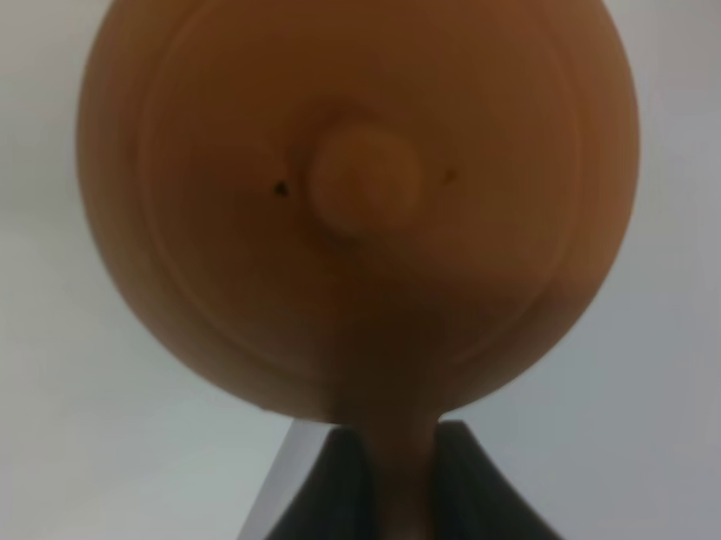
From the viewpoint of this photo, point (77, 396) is 26.1 cm away.
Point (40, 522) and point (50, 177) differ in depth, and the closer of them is point (50, 177).
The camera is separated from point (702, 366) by 38.7 cm.
